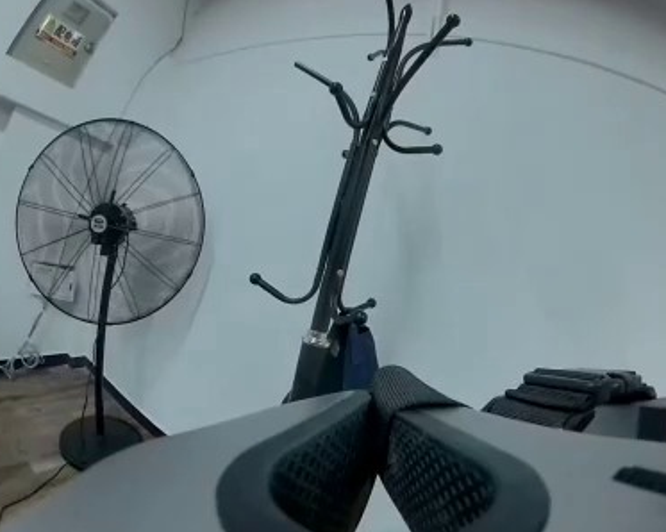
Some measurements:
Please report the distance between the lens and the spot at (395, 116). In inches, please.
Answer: About 37.1 inches from the camera.
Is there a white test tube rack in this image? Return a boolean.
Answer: False
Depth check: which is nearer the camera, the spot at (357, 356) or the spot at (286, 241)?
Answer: the spot at (357, 356)
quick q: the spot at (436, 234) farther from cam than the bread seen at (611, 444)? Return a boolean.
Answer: I can't see the bread here.
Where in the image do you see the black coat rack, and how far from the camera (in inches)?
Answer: (352, 216), 19.2 inches
